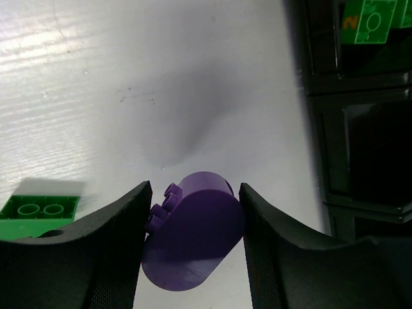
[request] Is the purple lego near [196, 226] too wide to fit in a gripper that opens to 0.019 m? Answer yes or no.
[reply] yes
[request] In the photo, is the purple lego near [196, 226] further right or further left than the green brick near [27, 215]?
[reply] right
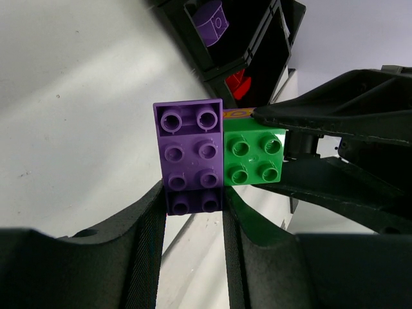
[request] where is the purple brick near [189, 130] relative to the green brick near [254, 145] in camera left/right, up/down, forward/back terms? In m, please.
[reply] 0.031 m left; 0.007 m up; 0.006 m back
